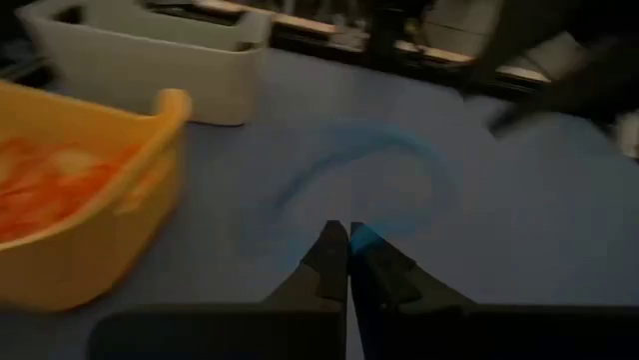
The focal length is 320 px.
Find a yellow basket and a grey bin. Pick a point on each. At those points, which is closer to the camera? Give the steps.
Yellow basket: pixel (63, 264), depth ≈ 14.7 cm
Grey bin: pixel (136, 51), depth ≈ 27.4 cm
Comparison: 14.7 < 27.4
Closer: yellow basket
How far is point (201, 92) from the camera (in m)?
0.303
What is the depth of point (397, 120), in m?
0.409
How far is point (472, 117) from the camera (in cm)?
45.5
